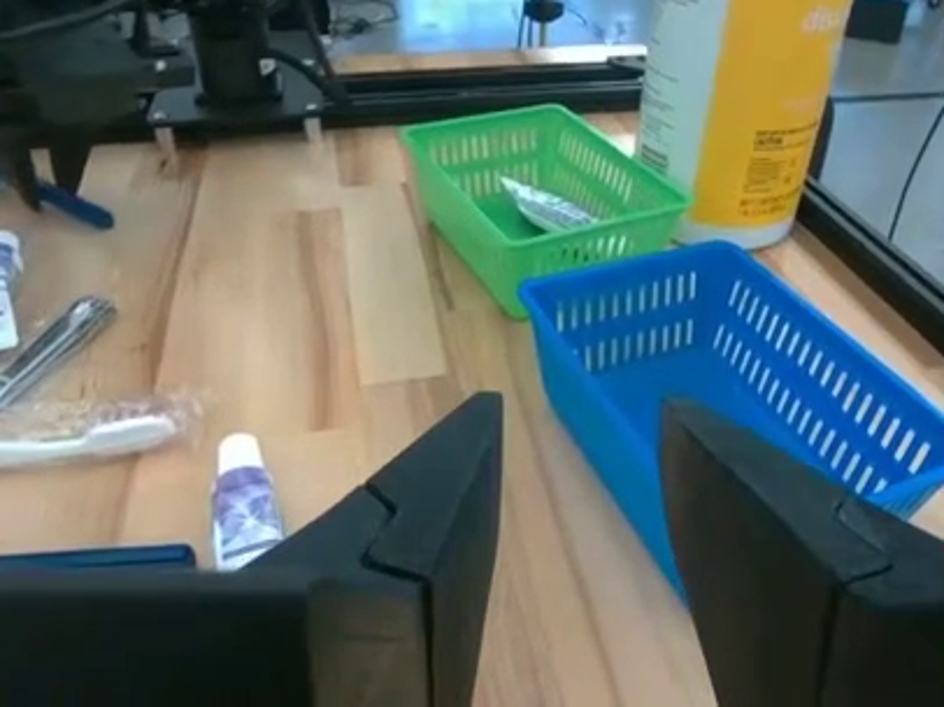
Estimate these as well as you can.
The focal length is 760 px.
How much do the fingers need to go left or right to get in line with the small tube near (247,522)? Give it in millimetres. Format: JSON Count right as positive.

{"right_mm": -107}

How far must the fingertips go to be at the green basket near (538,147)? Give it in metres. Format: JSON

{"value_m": 0.407}

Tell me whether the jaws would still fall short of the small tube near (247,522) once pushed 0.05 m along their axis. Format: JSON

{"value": true}

